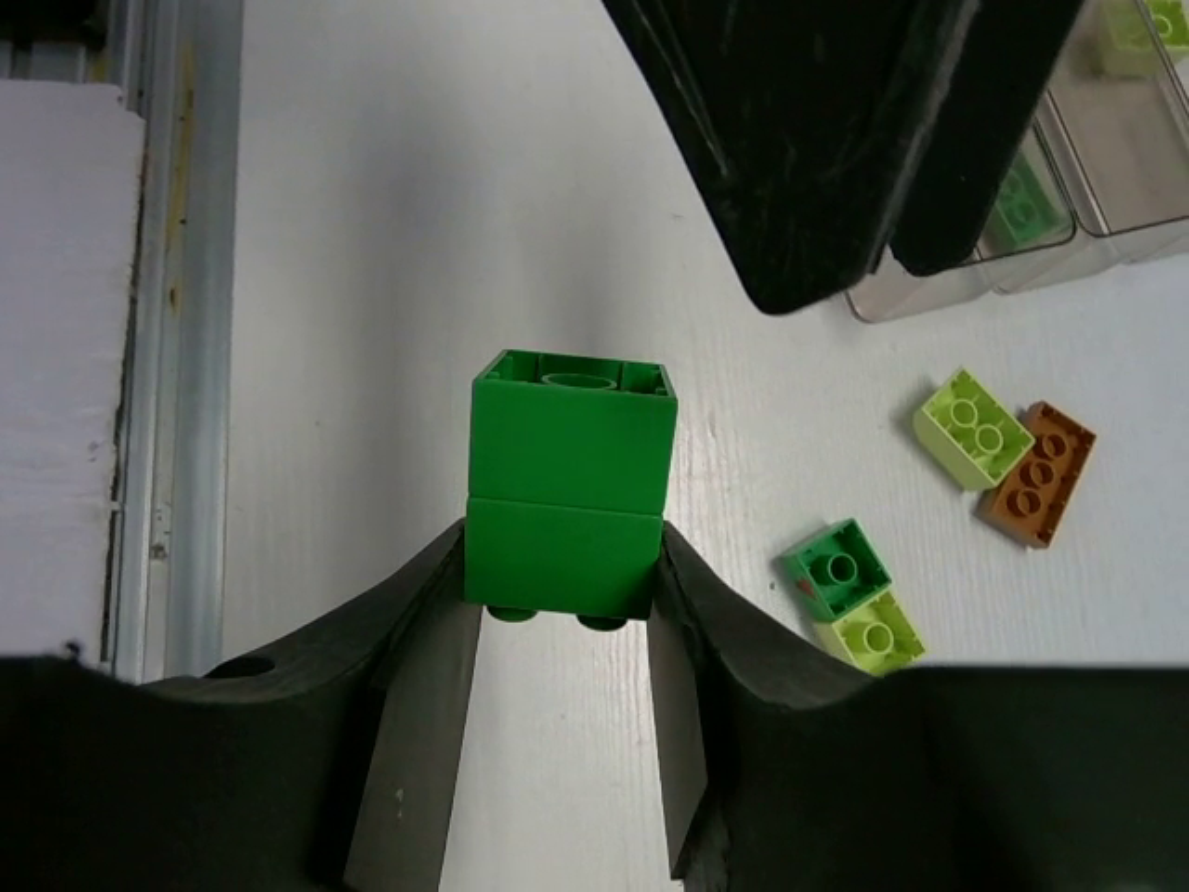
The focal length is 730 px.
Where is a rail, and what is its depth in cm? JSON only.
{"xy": [168, 279], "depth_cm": 31.6}
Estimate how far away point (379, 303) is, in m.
0.324
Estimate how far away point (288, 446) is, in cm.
30.6
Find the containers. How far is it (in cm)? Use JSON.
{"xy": [1050, 223], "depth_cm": 34.0}
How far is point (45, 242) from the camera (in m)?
0.308
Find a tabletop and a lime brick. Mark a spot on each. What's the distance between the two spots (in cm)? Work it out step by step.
Tabletop: at (372, 223), depth ≈ 33.1 cm
Lime brick: at (972, 424), depth ≈ 32.5 cm
Difference in the image plane ≈ 28.7 cm
Depth difference = 33.1 − 32.5 = 0.6 cm
Straight-line distance = √(difference in the image plane² + depth difference²) = √(28.7² + 0.6²) = 28.7 cm
